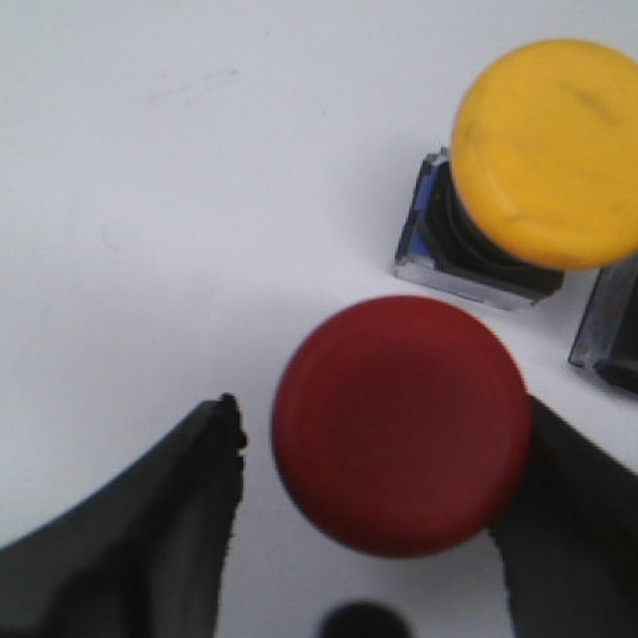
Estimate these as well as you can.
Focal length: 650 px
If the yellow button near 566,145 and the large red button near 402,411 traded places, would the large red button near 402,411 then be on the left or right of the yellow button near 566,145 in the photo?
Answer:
right
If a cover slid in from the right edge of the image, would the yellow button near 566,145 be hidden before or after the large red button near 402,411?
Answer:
before
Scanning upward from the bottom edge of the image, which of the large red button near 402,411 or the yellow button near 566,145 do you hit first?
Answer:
the large red button
